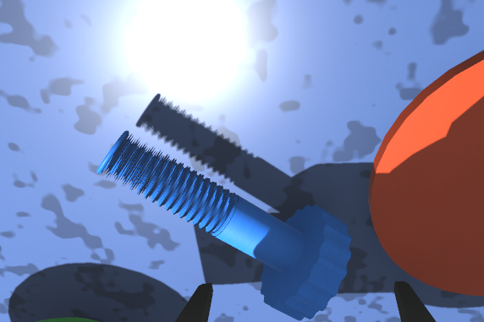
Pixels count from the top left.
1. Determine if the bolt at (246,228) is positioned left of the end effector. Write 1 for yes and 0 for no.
1
